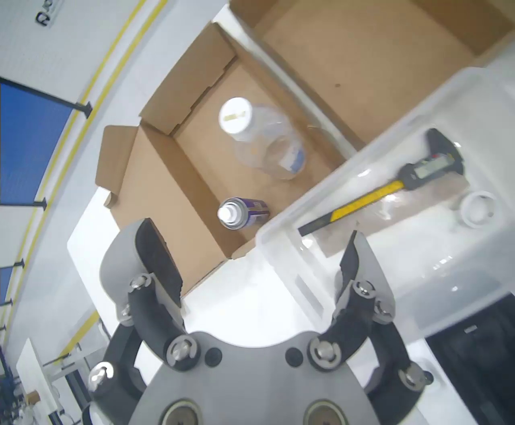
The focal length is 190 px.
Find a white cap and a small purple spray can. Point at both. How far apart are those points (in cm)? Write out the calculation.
White cap: at (235, 116), depth ≈ 15.5 cm
Small purple spray can: at (241, 213), depth ≈ 26.0 cm
Difference across the image ≈ 7.5 cm
Depth difference = 26.0 - 15.5 = 10.5 cm
Distance = √(difference across the image² + depth difference²) = √(7.5² + 10.5²) = 12.9 cm
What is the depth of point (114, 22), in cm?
151.9
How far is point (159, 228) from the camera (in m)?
0.391
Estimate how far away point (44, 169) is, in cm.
211.2
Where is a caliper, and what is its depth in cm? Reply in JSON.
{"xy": [382, 189], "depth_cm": 26.4}
